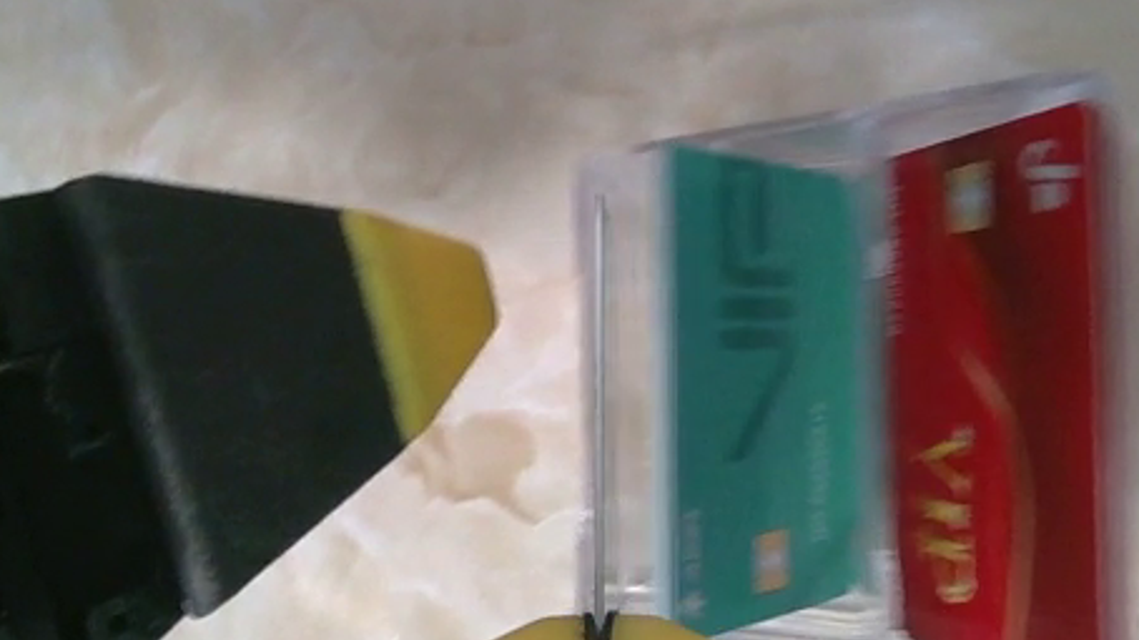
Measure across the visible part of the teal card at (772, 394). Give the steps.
Actual size ≈ 8.6 cm
Endpoints: (768, 619), (777, 163)
Size in the image = √((777 - 768)² + (619 - 163)²) = 456 px
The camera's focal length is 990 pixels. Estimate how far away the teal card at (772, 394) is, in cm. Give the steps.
Distance from the camera = focal length · actual size / size in the image = 990 · 8.6 / 456 = 18.7 cm
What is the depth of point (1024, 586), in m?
0.147
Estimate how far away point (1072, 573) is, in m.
0.138
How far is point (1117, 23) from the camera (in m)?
0.196
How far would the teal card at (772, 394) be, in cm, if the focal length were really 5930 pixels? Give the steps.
Distance from the camera = focal length · actual size / size in the image = 5930 · 8.6 / 456 = 111.8 cm
